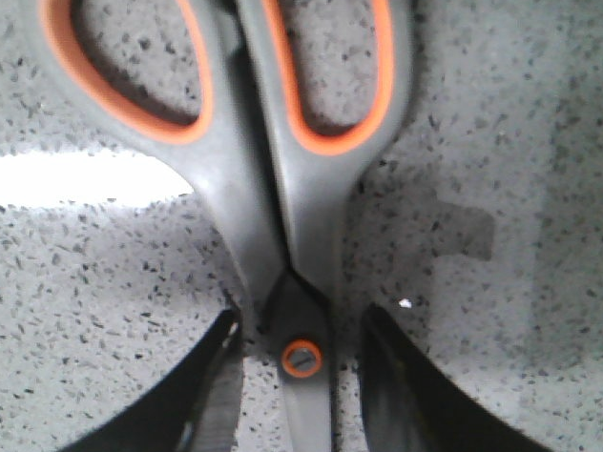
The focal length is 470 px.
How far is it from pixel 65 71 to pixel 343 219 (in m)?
0.069

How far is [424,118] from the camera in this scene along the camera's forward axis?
0.112 meters

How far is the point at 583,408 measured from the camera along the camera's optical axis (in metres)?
0.138

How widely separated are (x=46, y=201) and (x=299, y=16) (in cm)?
7.7

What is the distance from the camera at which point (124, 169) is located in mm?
116

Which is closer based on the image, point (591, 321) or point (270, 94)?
point (270, 94)

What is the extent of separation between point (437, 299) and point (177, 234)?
7.1 centimetres

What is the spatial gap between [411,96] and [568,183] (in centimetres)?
4.5

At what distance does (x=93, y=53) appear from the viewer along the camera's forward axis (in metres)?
0.106

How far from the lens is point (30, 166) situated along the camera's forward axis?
0.116 meters

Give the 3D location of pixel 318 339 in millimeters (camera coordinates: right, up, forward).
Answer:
(4, -30, 122)

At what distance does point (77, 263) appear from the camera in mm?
125

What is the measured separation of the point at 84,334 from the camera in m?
0.131

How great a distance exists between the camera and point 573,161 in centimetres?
11.5

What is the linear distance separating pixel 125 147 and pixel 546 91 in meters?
0.101

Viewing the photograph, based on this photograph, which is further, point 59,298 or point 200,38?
point 59,298

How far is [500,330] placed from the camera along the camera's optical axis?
0.425 ft

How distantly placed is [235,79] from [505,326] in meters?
0.096

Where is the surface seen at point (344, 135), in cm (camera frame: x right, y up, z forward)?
(1.0, 2.0, 10.4)

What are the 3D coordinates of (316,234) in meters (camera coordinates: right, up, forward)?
(0.004, -0.002, 0.111)

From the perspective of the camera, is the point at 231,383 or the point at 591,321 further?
the point at 591,321
